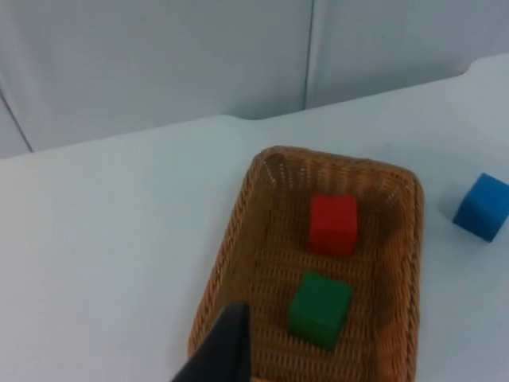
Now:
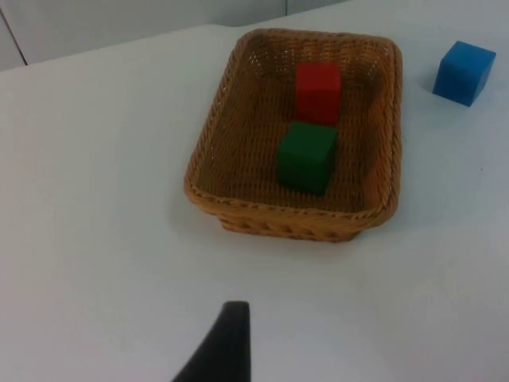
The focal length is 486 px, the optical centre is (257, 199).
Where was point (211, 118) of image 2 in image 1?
[222, 260]
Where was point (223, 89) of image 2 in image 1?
[236, 222]
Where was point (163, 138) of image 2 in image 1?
[170, 256]
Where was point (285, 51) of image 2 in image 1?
[301, 169]
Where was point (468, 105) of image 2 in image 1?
[489, 240]
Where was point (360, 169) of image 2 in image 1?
[373, 320]
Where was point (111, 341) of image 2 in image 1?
out of view
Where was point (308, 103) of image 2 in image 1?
[322, 239]
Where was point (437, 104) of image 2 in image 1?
[456, 237]
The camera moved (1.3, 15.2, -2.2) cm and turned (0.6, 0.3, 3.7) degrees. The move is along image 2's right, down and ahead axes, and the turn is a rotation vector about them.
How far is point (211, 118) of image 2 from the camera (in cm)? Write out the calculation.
Match in image 1: (222, 260)
Lens distortion: small
Without the rotation = (222, 260) rotated by (-0.6, -0.3, -3.7) degrees = (224, 267)
Disparity in y = 267 − 118 = 149 px
Pixels from centre = 267 − 199 = 68 px
Depth = (focal length × move down − pixels from centre × move ahead) ÷ disparity = (486 × 15.2 − 68 × (-2.2)) ÷ 149 = (7387.2 − (-149.6)) ÷ 149 = 7536.8 ÷ 149 = 50.6 cm
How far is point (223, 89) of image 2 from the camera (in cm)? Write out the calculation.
Match in image 1: (236, 222)
Lens distortion: small
Without the rotation = (236, 222) rotated by (-0.6, -0.3, -3.7) degrees = (235, 228)
Disparity in y = 228 − 89 = 139 px
Pixels from centre = 228 − 199 = 29 px
Depth = (focal length × move down − pixels from centre × move ahead) ÷ disparity = (486 × 15.2 − 29 × (-2.2)) ÷ 139 = (7387.2 − (-63.8)) ÷ 139 = 7451 ÷ 139 = 53.6 cm
